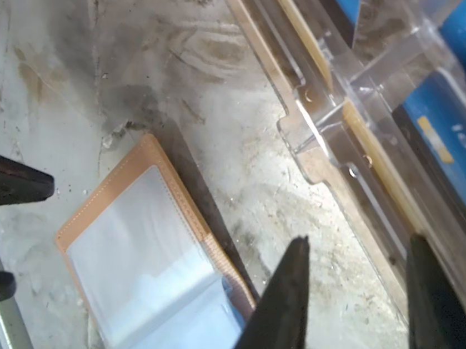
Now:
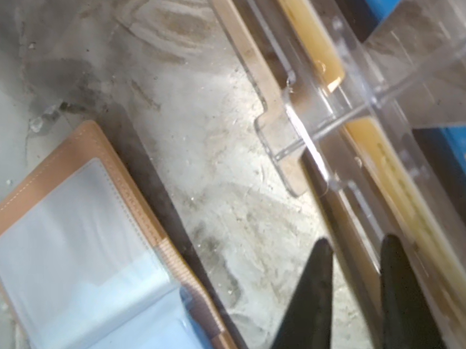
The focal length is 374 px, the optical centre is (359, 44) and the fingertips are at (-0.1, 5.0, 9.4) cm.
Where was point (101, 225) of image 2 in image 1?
[158, 223]
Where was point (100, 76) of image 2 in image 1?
[157, 97]
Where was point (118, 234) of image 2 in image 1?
[171, 231]
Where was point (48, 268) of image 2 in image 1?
[115, 263]
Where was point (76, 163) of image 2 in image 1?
[138, 171]
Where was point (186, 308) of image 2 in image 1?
[227, 296]
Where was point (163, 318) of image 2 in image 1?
[208, 305]
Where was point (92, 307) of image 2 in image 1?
[150, 296]
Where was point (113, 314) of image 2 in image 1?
[167, 304]
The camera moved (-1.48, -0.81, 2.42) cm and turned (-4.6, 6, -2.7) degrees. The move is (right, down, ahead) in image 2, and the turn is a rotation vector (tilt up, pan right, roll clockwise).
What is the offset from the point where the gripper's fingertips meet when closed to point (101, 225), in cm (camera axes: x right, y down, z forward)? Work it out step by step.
In image 1: (158, 223)
Lens distortion: small
Without the rotation = (158, 223) rotated by (4.6, -6, 2.7) degrees = (105, 187)
Parallax in y = 187 - 225 = -38 px
Pixels from centre = 187 - 44 = 143 px
Depth = (focal length * move down - pixels from centre * move ahead) / parallax = (374 * (-0.81) - 143 * 2.42) / (-38) = (-302.94 - 346.06) / (-38) = -649 / (-38) = 17.1 cm
Right of the camera: about -11.8 cm
Down from the camera: about 7.8 cm
Offset = (right, down, depth) - fingertips = (-11.8, 7.8, 17.1) - (-0.1, 5.0, 9.4) = (-11.7, 2.8, 7.7) cm
Between the fingers? no
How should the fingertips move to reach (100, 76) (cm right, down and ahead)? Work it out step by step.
In image 1: (157, 97)
Lens distortion: small, but non-square pixels can throw off triangulation
Estimated depth: about 17.1 cm
Right of the camera: about -11.9 cm
Down from the camera: about 1.3 cm
Offset = (right, down, depth) - fingertips = (-11.9, 1.3, 17.1) - (-0.1, 5.0, 9.4) = (-11.8, -3.7, 7.7) cm
Between the fingers? no
